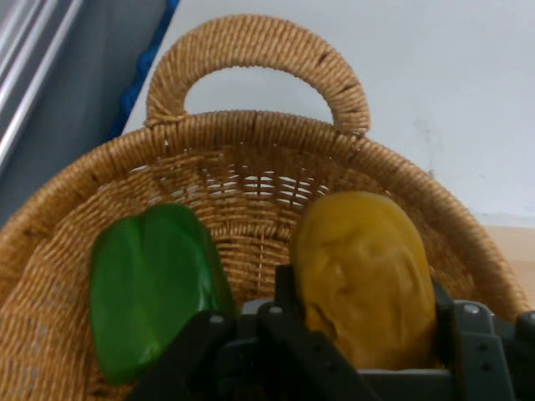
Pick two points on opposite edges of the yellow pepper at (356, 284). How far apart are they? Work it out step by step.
Physical size ≈ 3.9 cm
Edges: (299, 295), (429, 271)
Size in pixels = √((429 - 299)² + (295 - 271)²) = 132 px
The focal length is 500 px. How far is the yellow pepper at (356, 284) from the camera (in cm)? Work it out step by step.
Distance = focal length · physical size / size in pixels = 500 · 3.9 / 132 = 14.8 cm
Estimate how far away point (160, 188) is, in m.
0.288
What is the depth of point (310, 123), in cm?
24.9
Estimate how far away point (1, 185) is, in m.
0.518
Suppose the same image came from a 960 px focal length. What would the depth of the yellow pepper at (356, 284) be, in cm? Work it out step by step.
Distance = focal length · physical size / size in pixels = 960 · 3.9 / 132 = 28.4 cm
